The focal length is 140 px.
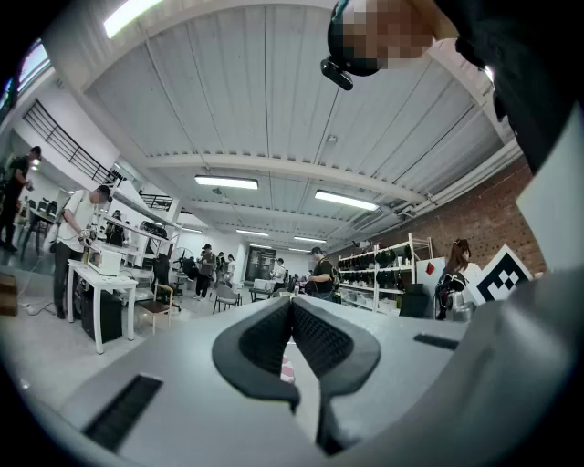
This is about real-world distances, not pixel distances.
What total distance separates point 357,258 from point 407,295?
2305mm

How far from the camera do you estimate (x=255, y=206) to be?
381.6 cm

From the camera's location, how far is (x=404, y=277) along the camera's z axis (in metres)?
2.31

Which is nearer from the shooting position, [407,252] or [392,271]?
[407,252]

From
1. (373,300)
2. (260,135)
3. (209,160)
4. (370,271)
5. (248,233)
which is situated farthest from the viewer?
(248,233)

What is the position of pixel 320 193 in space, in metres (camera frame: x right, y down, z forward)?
(0.494, -0.641, 2.225)

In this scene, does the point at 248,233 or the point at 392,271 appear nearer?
the point at 392,271

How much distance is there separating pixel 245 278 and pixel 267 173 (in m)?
3.67

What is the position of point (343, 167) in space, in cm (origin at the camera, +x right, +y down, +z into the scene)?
(86.0, -106.5, 205.7)

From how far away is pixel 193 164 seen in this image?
1.91 m

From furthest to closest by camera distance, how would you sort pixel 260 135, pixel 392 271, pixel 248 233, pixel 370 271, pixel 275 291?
pixel 248 233
pixel 275 291
pixel 370 271
pixel 392 271
pixel 260 135

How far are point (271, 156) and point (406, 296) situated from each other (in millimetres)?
2878

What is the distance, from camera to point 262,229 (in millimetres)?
4743

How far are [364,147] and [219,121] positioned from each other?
1983mm

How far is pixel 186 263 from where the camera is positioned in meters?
3.64

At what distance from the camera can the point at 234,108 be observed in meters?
1.23

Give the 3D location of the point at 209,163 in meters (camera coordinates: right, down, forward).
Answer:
(-1.329, -1.114, 1.909)

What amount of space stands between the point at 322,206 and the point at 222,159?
8.081ft

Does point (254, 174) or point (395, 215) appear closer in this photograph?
point (254, 174)

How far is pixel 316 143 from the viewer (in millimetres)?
1690

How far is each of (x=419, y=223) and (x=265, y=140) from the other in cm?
350.0

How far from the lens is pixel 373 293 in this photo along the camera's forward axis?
9.508 ft

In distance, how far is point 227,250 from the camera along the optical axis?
15.165ft
